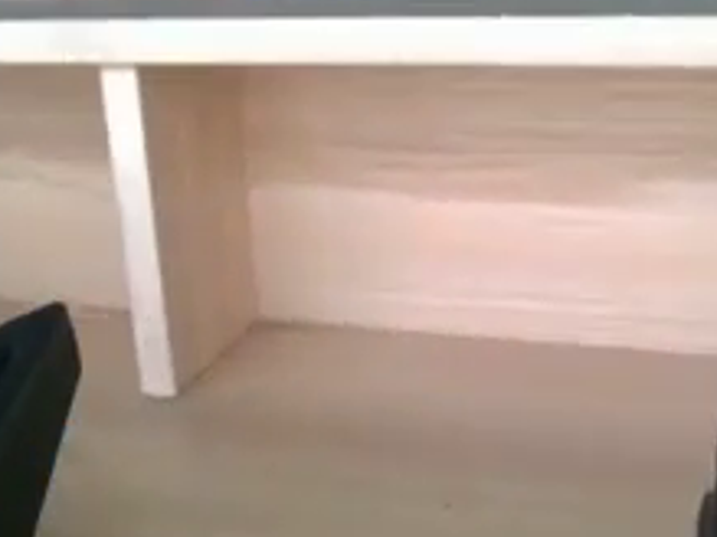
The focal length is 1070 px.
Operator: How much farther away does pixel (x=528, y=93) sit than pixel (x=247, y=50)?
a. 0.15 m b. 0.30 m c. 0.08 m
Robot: c.
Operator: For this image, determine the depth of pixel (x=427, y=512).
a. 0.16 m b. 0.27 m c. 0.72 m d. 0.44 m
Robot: d.
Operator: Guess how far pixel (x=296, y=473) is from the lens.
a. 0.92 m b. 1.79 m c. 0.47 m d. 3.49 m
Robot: c.
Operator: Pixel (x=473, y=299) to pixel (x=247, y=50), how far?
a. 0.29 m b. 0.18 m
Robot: b.
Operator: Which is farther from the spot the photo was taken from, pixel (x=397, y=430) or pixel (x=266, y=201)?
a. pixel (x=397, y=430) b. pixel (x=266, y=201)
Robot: b.
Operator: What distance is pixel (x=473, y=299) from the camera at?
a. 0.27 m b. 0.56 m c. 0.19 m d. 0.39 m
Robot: b.
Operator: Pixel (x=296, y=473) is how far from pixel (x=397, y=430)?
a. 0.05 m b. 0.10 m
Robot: a.
